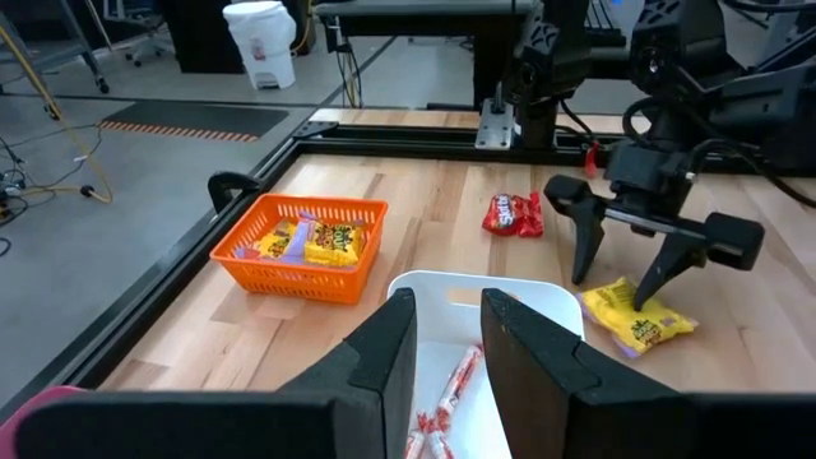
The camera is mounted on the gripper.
Q: Turn this picture upside down. Is the yellow packet at (641, 329) then on the right or left of the shiny red packet at (514, 217)?
A: Left.
Q: To lose sight of the white bin at (256, 38) as quickly as possible by panning, which way should the camera go, right or left?
A: Right.
Q: To shift a zoomed-in viewing window from the yellow packet at (641, 329) over to the shiny red packet at (514, 217), would the window move left or right?
A: Left.
Q: Sliding a ruler held flat across the picture from its bottom edge upward, which of the shiny red packet at (514, 217) or the yellow packet at (641, 329) does the ruler reach first?
A: The yellow packet.
